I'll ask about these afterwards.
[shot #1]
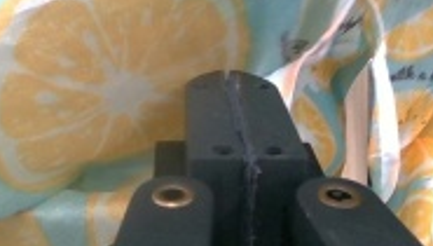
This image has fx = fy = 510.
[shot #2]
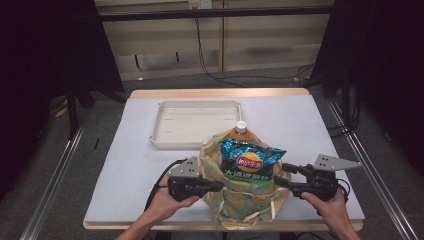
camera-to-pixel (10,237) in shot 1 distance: 12 cm
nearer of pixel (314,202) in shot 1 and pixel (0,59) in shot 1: pixel (314,202) in shot 1
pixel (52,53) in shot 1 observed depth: 10 cm
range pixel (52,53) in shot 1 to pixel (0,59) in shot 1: 1 cm
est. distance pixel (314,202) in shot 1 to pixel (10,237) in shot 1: 8 cm
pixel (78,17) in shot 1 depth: 10 cm
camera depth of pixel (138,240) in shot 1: 6 cm
